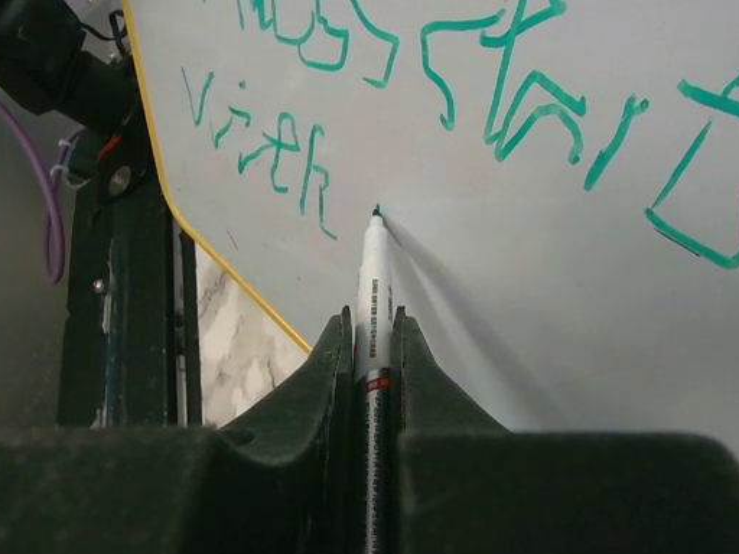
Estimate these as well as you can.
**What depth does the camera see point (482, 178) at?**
15.7 cm

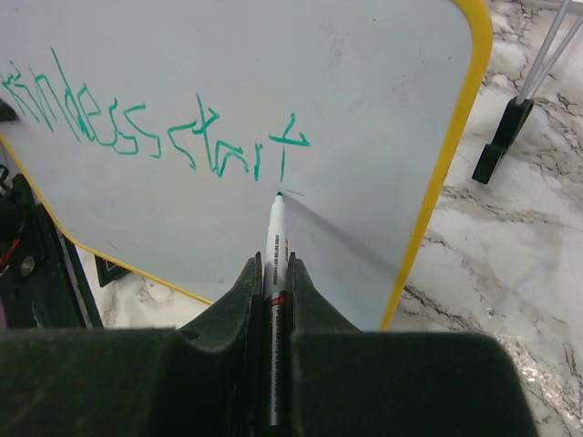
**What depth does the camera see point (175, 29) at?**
16.4 cm

